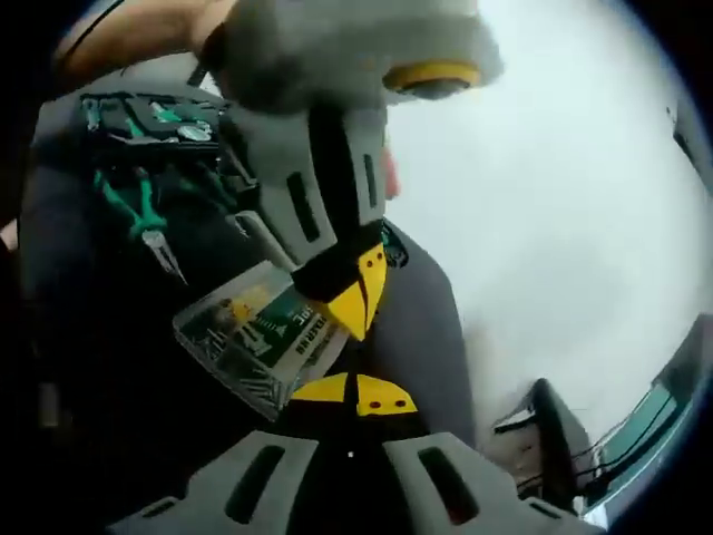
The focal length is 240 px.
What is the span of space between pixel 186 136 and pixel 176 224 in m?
0.185

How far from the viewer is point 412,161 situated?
0.587 m

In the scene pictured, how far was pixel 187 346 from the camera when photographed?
8.6 centimetres

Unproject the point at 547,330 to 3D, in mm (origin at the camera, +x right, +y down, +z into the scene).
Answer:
(694, 230, 613)

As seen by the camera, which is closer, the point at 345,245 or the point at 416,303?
the point at 345,245

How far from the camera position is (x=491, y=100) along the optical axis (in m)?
0.448

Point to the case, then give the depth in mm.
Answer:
(263, 332), 115 mm

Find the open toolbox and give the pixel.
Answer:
[145, 117]

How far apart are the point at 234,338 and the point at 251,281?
44mm

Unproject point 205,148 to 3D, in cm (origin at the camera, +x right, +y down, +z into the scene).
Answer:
(-18.8, -14.9, 22.6)

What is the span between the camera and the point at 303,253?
8.8 cm

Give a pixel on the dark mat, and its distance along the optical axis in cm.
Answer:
(425,322), 29.4 cm

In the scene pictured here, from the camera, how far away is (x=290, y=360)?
11.4 centimetres

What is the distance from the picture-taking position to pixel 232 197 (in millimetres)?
202

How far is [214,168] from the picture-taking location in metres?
0.215

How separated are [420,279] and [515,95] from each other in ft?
2.005

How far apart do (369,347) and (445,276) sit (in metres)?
0.486

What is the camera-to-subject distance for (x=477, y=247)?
2.020 feet

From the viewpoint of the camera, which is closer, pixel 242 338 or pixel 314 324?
pixel 242 338

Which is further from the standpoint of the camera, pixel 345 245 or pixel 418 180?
pixel 418 180
